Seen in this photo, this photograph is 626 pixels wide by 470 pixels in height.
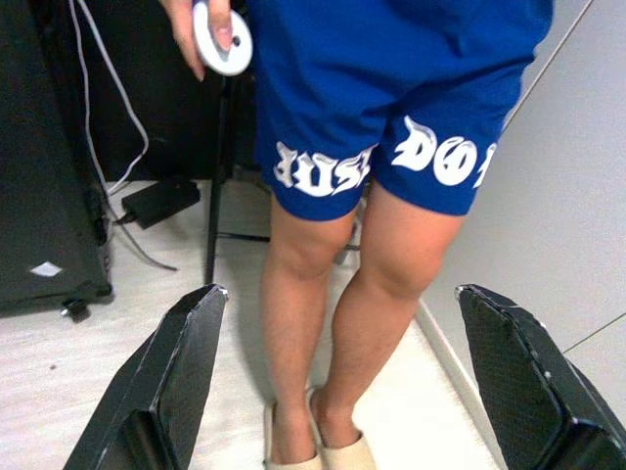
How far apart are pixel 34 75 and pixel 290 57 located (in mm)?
375

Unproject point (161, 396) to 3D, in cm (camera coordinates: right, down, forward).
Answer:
(-2.7, 2.9, 7.1)

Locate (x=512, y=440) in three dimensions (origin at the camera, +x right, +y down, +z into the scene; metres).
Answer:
(0.041, 0.044, 0.083)

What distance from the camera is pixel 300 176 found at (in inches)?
18.02

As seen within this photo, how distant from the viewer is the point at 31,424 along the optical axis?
0.738 meters

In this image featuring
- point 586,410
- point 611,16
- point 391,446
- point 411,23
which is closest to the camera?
point 586,410

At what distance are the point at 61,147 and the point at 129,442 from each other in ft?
2.207

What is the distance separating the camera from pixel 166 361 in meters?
0.076

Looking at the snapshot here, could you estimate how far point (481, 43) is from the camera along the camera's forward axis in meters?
0.374

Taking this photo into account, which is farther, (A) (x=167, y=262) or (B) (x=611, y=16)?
(A) (x=167, y=262)

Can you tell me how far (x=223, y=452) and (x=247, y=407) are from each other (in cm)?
10.0

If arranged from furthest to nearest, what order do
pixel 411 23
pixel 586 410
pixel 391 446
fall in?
1. pixel 391 446
2. pixel 411 23
3. pixel 586 410

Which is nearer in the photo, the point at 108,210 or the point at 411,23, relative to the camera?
the point at 411,23

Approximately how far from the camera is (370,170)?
0.503 m

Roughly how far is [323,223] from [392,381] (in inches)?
25.84

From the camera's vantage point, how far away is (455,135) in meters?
0.428

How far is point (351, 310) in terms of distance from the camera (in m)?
0.610

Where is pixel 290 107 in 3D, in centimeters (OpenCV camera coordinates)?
(-2.6, -13.1, 41.4)

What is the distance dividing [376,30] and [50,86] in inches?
17.83

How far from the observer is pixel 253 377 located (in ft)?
2.973

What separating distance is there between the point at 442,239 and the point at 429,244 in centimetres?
1.7

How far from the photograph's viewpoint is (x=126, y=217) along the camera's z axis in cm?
103.5
